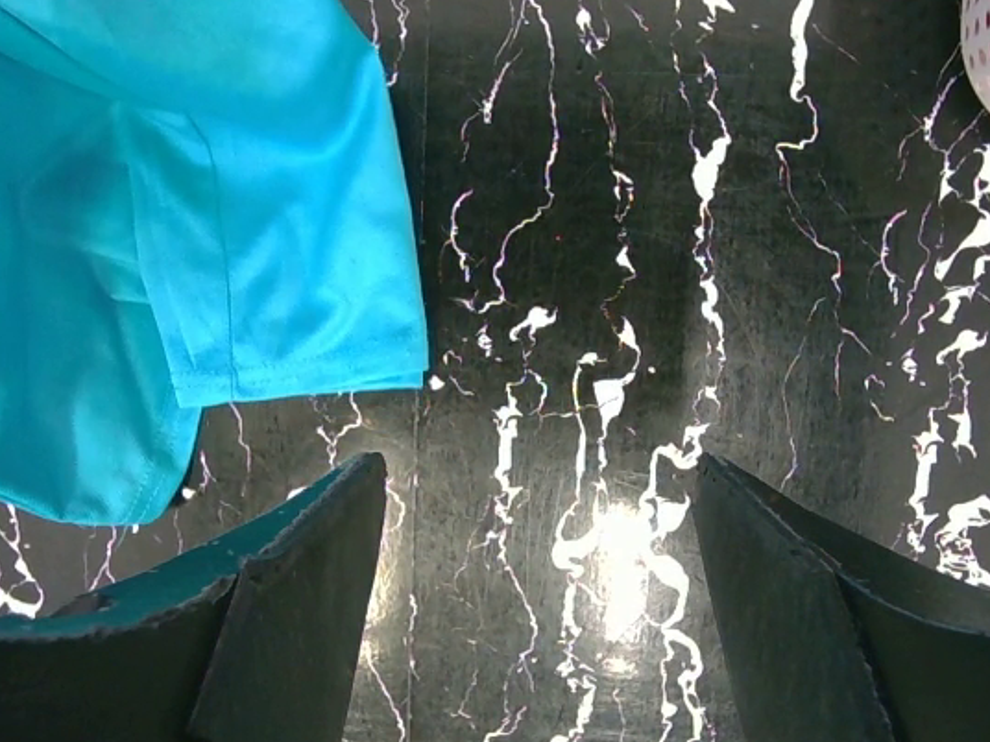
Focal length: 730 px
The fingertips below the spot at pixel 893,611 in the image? no
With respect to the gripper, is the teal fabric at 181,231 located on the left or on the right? left
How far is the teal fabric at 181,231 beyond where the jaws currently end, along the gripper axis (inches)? 6.6 inches
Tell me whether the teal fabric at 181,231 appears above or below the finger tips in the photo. above
